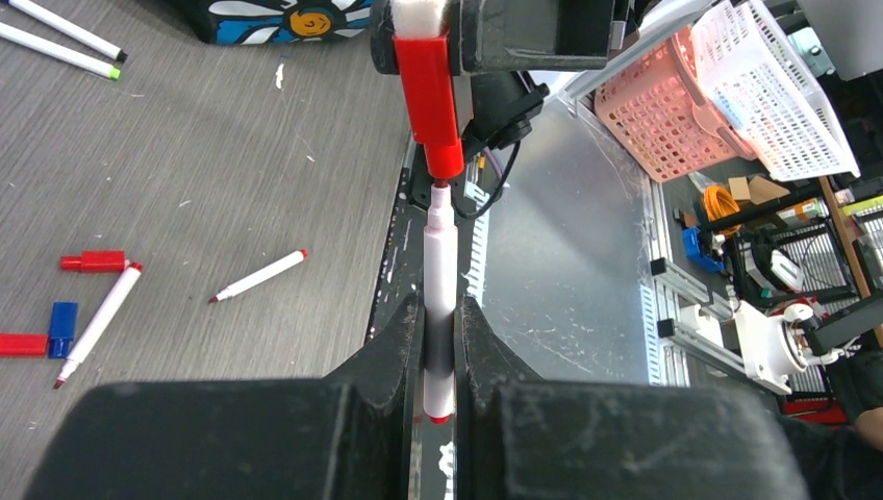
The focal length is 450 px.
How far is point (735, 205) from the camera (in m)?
3.510
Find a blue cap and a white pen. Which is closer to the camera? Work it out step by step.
Blue cap: pixel (62, 323), depth ≈ 27.0 cm
White pen: pixel (293, 259), depth ≈ 38.1 cm
Depths: 27.0 < 38.1
Closer to the camera: blue cap
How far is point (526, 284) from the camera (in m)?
0.565
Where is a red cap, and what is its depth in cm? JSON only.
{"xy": [99, 260], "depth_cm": 29.2}
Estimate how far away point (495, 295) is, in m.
0.525
